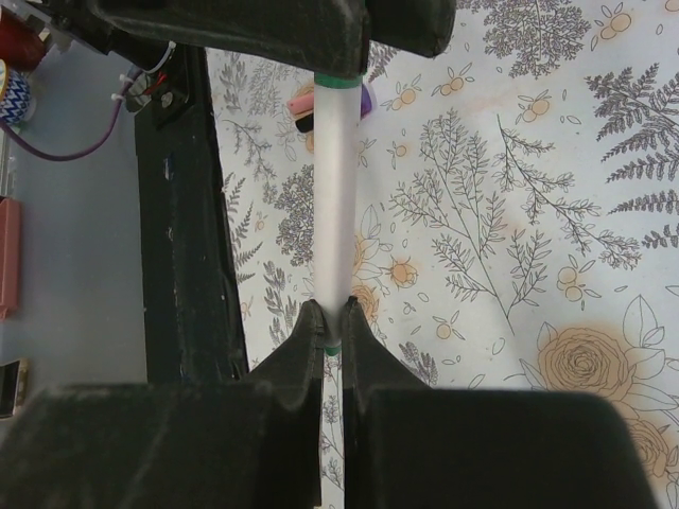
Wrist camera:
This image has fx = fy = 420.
more distant: the spot at pixel (172, 170) or the spot at pixel (441, 252) = spot at pixel (172, 170)
more distant: the spot at pixel (342, 459) or the spot at pixel (211, 146) = spot at pixel (211, 146)
more distant: the spot at pixel (211, 29) or the spot at pixel (330, 274) = spot at pixel (330, 274)
3D distance between the spot at pixel (211, 146) and the spot at pixel (211, 29) (m) = 0.351
the spot at pixel (544, 230) camera range (m) = 0.237
line length the spot at pixel (342, 459) to the spot at pixel (441, 252) (m) = 0.153
the spot at pixel (172, 170)–the spot at pixel (330, 274) distance (m) = 0.391
